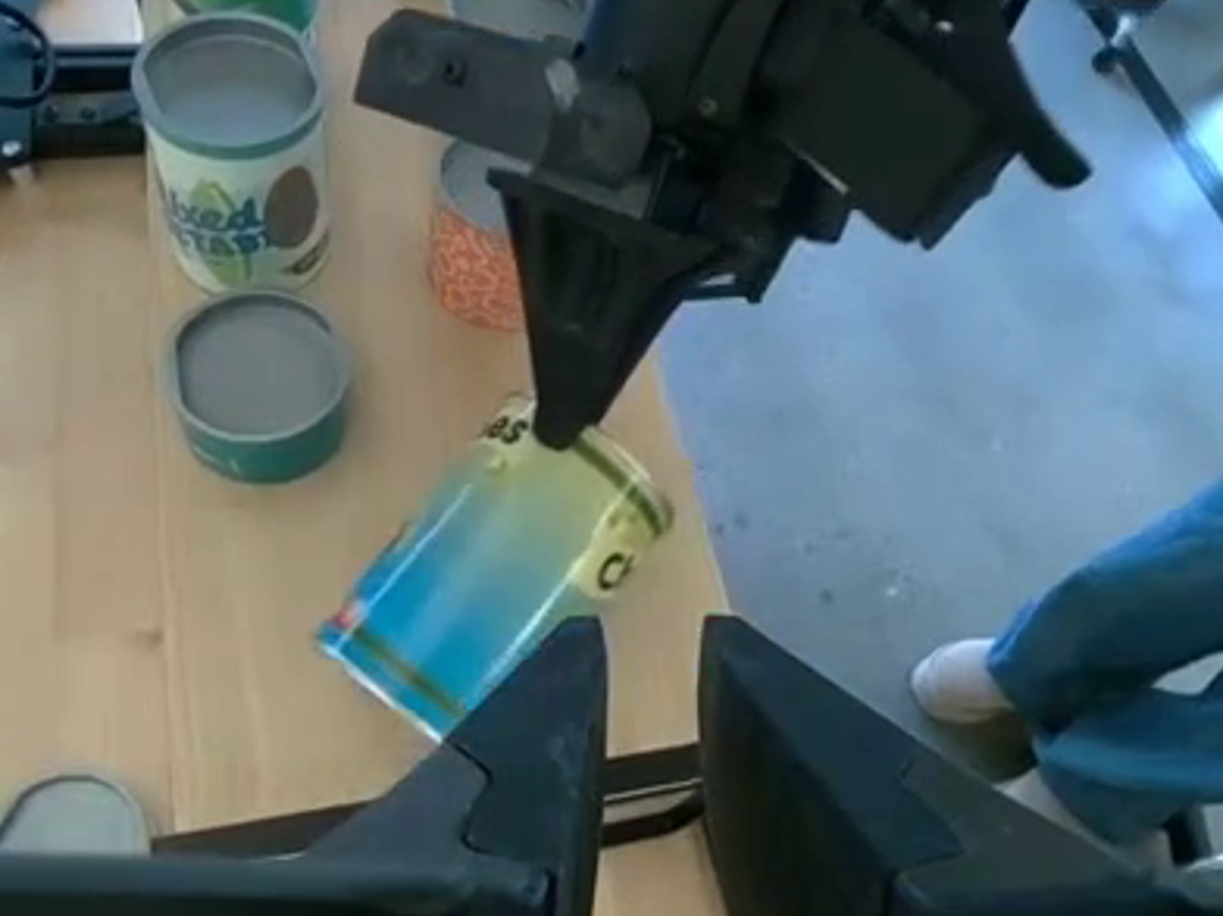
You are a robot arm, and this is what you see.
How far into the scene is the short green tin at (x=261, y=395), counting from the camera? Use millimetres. Roughly 357 mm.
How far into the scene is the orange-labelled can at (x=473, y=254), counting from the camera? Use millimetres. Roughly 384 mm.
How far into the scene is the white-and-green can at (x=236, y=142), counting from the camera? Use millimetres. Roughly 335 mm.
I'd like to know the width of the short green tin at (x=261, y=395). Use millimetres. Somewhere near 60 mm.
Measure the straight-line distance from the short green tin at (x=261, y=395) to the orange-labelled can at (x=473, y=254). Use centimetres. My estimate is 9.6 cm.
